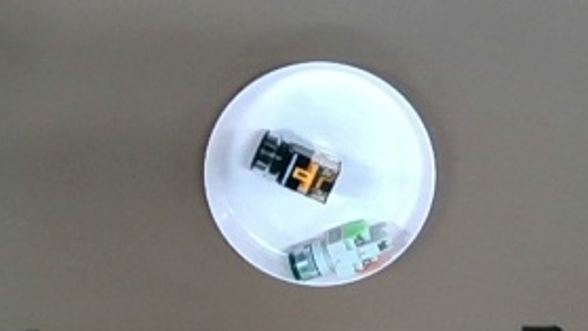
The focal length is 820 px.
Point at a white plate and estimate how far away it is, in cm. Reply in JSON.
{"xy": [340, 108], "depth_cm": 65.4}
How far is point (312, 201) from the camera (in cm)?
66.6
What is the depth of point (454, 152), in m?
0.67
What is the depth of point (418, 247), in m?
0.68
